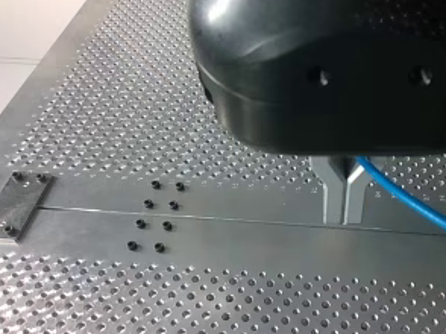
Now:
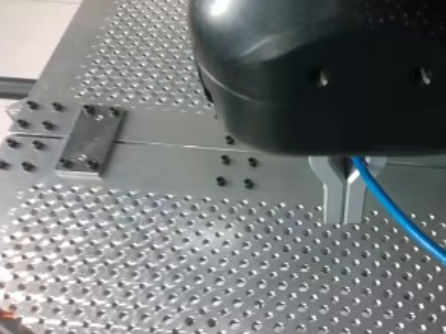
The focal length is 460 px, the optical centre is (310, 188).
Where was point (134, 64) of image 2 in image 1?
[69, 132]
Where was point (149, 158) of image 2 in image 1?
[67, 224]
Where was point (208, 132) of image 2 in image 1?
[128, 197]
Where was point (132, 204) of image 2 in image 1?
[43, 269]
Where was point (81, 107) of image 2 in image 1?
[11, 173]
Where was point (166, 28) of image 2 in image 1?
[105, 96]
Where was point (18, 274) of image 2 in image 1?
out of view
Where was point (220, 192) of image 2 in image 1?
[132, 256]
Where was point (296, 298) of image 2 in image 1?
out of view
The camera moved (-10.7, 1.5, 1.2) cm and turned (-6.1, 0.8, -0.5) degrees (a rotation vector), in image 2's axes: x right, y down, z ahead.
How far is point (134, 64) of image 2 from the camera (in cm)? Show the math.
Match in image 1: (69, 132)
Lens distortion: small
Without the rotation = (69, 132) rotated by (6.1, -0.8, 0.5) degrees = (57, 79)
Shift in x = 57 - 134 = -77 px
Pixels from centre = 57 - 310 = -253 px
Depth = (focal length * move right - pixels from centre * move ahead) / shift = (460 * (-10.7) - (-253) * 1.2) / (-77) = (-4922 - (-303.6)) / (-77) = -4618.4 / (-77) = 60.0 cm
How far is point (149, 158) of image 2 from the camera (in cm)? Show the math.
Match in image 1: (67, 224)
Lens distortion: small
Without the rotation = (67, 224) rotated by (6.1, -0.8, 0.5) degrees = (59, 173)
Shift in x = 59 - 149 = -90 px
Pixels from centre = 59 - 310 = -251 px
Depth = (focal length * move right - pixels from centre * move ahead) / shift = (460 * (-10.7) - (-251) * 1.2) / (-90) = (-4922 - (-301.2)) / (-90) = -4620.8 / (-90) = 51.3 cm
